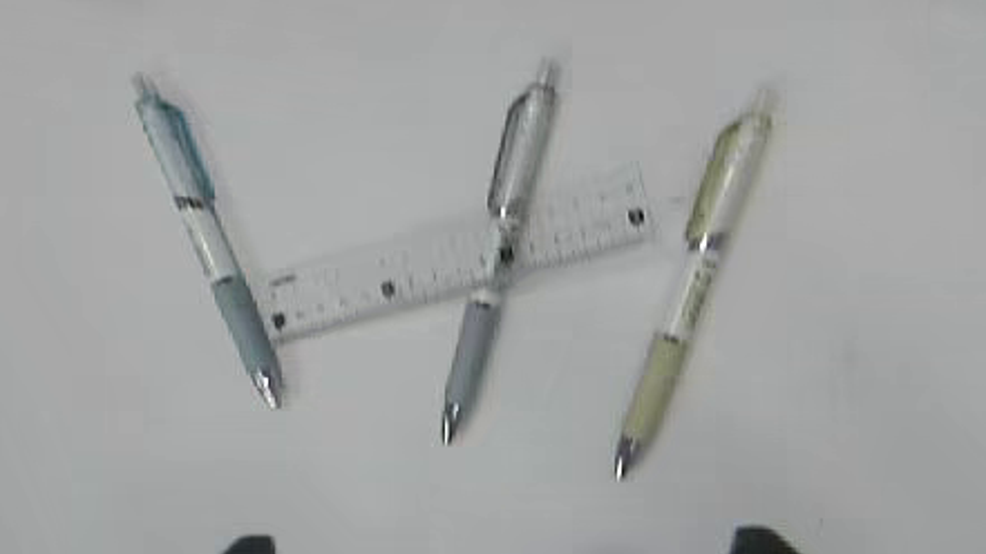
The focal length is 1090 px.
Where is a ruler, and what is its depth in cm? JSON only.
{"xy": [598, 217], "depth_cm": 39.7}
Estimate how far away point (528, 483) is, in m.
0.402
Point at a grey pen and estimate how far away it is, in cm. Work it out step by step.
Pixel: (166, 123)
Opposite edges: (146, 79), (278, 399)
Span in the image = sqrt((278 - 146)^2 + (399 - 79)^2) = 346 px
Actual span: about 14.3 cm
Distance from the camera = focal length * actual span / span in the image = 1090 * 14.3 / 346 = 45.0 cm
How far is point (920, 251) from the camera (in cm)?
36.8
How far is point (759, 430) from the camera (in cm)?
38.1
